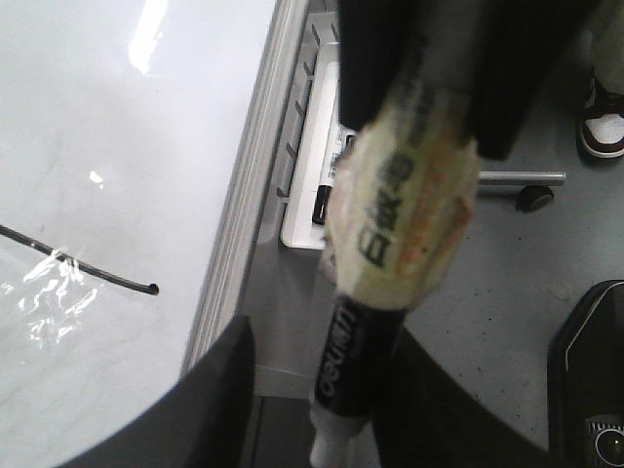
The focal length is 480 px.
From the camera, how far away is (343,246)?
90mm

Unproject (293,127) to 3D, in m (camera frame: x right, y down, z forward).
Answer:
(-0.016, -0.073, 0.400)

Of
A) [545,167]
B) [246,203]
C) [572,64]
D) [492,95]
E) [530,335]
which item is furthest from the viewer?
[572,64]

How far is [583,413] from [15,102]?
0.836 meters

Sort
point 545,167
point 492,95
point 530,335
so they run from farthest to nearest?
point 545,167 > point 530,335 > point 492,95

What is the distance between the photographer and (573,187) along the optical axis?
1.009 metres

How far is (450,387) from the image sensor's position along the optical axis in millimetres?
83

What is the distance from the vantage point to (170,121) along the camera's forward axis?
0.744ft

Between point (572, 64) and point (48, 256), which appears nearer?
point (48, 256)

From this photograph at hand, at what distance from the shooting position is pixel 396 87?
2.82 inches

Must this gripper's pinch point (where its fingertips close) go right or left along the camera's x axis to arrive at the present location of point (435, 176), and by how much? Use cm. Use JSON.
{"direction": "right", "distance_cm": 2.0}

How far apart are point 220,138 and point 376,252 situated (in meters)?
0.171

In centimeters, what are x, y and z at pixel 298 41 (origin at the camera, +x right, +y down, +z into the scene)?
(-0.8, -9.8, 27.3)

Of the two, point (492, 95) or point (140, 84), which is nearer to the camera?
point (492, 95)

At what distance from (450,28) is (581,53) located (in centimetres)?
126.9

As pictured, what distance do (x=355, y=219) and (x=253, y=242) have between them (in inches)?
6.12

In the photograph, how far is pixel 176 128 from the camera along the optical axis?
228mm

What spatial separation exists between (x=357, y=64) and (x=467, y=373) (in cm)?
96.5

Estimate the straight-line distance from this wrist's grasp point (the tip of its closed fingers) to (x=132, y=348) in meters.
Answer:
0.114

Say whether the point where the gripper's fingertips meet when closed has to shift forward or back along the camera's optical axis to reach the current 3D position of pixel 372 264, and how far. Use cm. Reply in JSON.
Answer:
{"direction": "back", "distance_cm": 3.1}

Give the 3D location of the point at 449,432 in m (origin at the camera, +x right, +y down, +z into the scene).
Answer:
(0.020, 0.031, 0.070)

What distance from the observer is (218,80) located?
0.244 meters

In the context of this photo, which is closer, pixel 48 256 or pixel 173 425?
pixel 173 425

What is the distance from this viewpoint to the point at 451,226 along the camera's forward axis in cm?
8.4

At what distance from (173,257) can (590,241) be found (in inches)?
37.74

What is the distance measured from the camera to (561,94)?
3.635 feet

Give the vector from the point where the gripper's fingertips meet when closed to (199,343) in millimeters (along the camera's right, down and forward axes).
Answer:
(-50, 24, 97)
